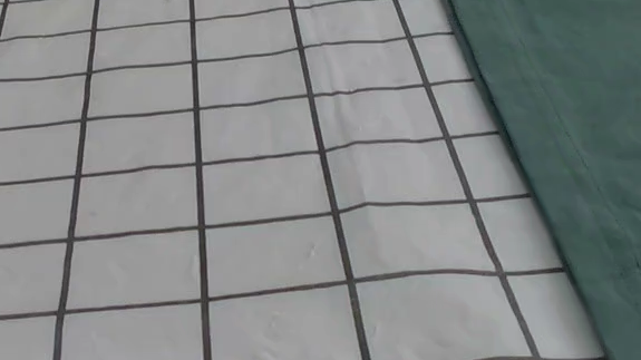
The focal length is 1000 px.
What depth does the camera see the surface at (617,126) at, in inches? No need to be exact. ~15 inches
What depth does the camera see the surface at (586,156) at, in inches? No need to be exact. ~15 inches
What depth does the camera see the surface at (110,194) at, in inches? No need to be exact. ~15 inches
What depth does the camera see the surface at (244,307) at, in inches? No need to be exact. ~13 inches
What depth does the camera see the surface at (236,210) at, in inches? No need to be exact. ~14 inches
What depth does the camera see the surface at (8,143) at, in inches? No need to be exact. ~16 inches
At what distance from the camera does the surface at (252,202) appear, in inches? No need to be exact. ~14 inches
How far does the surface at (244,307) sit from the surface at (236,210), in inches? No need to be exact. ~2 inches
